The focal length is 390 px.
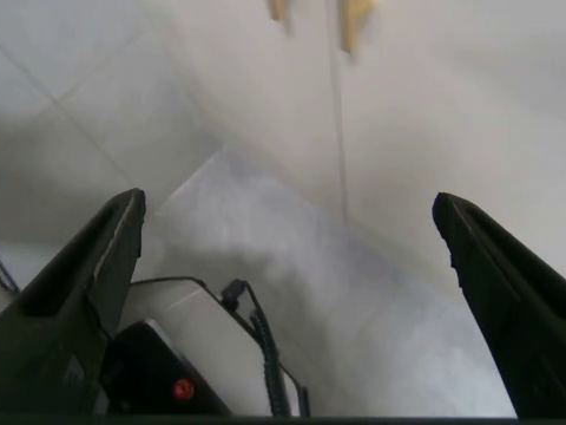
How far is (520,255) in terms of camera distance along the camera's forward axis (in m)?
0.100

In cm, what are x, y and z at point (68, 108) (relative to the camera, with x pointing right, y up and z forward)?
(-37.8, 18.4, 65.7)

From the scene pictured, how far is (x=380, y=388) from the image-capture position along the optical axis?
67.1cm

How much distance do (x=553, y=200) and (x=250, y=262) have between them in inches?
24.58

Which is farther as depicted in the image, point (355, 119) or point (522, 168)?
point (355, 119)

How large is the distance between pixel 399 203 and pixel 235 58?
10.59 inches

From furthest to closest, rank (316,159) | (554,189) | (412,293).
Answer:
(412,293) > (316,159) > (554,189)

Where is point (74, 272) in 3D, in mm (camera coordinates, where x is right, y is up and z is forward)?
(-52, -15, 93)

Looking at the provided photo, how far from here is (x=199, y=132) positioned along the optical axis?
35.51 inches

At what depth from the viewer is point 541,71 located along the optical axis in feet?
0.724

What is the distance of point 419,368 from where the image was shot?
0.669 meters

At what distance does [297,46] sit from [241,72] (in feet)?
0.505

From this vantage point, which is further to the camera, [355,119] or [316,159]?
[316,159]

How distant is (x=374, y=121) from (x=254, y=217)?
0.548 m

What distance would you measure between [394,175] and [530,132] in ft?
0.507

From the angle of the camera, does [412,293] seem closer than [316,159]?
No

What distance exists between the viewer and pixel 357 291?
74.9 cm

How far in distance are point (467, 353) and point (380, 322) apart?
0.148m

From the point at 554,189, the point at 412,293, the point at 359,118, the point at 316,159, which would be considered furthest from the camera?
the point at 412,293

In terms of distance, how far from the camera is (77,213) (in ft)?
2.595

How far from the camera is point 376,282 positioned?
29.39 inches

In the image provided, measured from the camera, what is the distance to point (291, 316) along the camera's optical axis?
0.766m

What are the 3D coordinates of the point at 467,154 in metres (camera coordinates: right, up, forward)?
(0.144, 0.046, 0.308)
